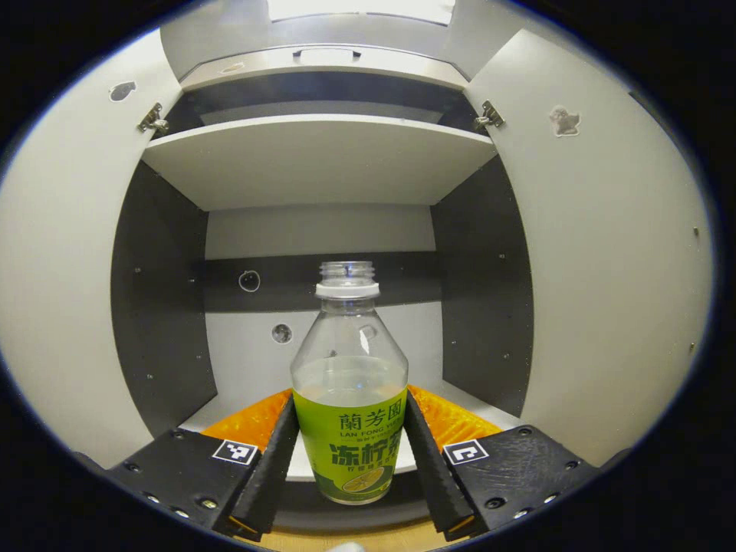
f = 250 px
Along the viewing direction, how far away is point 216,172? A rough figure will do. approximately 277 mm
Report the depth value at point 382,274. A rough figure will do. approximately 474 mm
How far off is point 405,211 from whoever took this picture? A rough figure will do. approximately 503 mm
Compute the depth of point 362,418 in camera coordinates. A rough figure will do. approximately 88 mm
